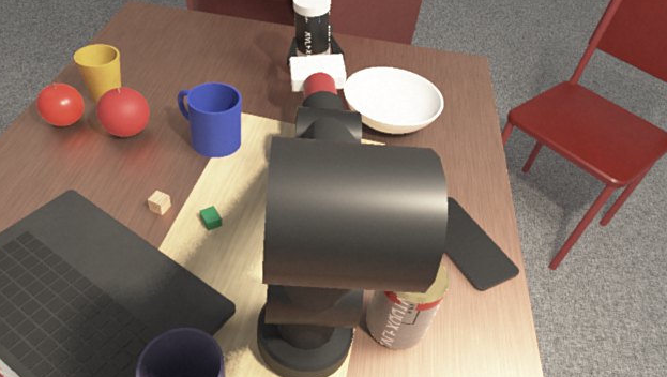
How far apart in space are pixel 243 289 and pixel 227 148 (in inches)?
10.18

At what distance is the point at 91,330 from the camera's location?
55.4 centimetres

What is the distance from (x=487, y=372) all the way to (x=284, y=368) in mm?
242

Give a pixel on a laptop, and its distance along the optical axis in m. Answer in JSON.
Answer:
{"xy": [44, 321], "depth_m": 0.554}

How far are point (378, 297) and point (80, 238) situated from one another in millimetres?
394

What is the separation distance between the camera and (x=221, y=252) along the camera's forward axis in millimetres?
670

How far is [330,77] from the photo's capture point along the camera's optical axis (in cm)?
80.9

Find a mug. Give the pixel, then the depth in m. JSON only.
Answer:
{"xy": [213, 126], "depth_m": 0.757}

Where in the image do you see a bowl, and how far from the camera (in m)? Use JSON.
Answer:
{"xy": [393, 100], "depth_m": 0.966}

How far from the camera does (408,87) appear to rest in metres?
0.965

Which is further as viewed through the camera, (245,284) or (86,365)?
(245,284)

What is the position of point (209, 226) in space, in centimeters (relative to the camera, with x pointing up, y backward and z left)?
(-5.3, -68.8, 17.2)

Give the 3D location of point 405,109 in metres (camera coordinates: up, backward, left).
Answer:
(0.147, -0.951, -0.133)

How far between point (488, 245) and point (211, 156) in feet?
1.454

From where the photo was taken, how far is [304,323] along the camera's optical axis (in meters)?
0.496

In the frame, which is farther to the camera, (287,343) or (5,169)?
(5,169)

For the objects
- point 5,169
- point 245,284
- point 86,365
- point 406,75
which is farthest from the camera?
point 406,75

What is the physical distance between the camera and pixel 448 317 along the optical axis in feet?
2.111

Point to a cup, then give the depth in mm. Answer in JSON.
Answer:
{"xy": [99, 74], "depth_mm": 812}

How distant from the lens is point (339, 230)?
25.3cm

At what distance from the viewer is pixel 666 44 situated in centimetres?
170.0
